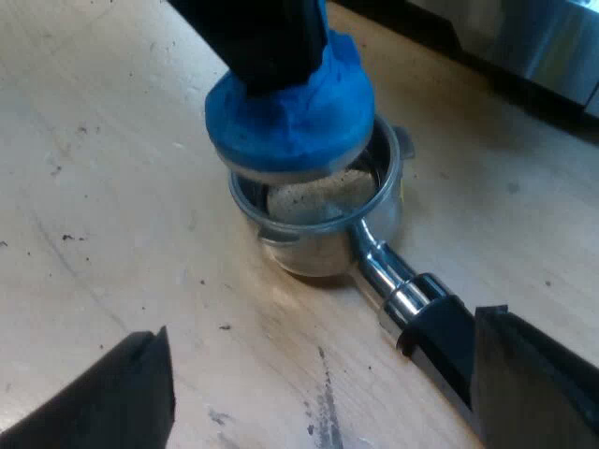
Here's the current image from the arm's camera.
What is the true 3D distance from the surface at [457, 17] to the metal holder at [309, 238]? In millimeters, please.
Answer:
They're about 124 mm apart.
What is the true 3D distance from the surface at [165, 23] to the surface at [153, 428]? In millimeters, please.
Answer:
They're about 245 mm apart.
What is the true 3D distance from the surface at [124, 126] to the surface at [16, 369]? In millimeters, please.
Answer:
They're about 114 mm apart.
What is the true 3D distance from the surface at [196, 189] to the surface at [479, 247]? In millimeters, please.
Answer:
They're about 117 mm apart.
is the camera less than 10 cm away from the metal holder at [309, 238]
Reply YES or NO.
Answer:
NO
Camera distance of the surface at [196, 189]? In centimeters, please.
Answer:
Somewhere near 24.1 cm.
